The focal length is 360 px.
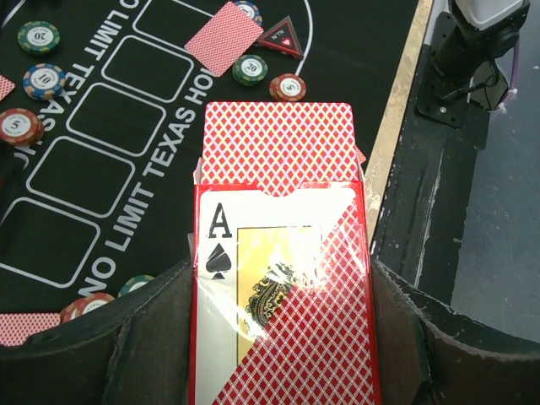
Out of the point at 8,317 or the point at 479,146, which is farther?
the point at 479,146

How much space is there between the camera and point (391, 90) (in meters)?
0.503

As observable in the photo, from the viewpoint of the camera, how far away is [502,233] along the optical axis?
44.8cm

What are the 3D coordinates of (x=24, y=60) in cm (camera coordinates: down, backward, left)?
(-16.6, -45.1, 28.6)

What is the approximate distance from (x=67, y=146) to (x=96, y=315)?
39.3 centimetres

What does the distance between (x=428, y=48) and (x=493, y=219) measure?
275mm

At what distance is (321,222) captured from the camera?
0.432 ft

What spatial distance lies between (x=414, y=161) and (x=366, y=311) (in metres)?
0.394

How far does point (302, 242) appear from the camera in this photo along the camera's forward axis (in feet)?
0.426

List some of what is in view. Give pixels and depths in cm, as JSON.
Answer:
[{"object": "red card deck", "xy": [282, 254], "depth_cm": 12.9}, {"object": "triangle marker", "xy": [282, 35], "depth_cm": 50.1}]

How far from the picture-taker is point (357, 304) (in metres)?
0.123

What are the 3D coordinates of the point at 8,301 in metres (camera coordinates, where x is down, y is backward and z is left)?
(0.097, -0.373, 0.253)

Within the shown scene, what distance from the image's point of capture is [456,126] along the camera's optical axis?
1.597 ft

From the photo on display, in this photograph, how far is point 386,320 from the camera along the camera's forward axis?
4.09 inches

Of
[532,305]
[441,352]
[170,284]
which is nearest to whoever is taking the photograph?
[441,352]

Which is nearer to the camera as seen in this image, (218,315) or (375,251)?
(218,315)

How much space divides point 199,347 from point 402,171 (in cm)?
40.6

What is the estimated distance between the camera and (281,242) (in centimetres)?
13.0
